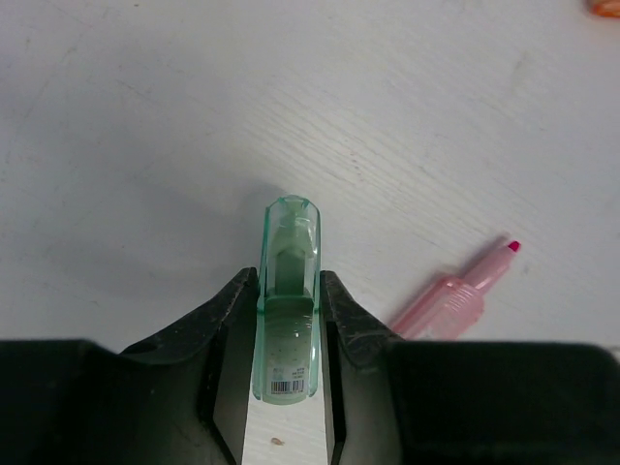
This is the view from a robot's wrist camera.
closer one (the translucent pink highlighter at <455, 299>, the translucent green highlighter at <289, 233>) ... The translucent green highlighter.
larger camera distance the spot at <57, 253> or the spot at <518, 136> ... The spot at <518, 136>.
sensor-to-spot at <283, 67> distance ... 14.3 cm.
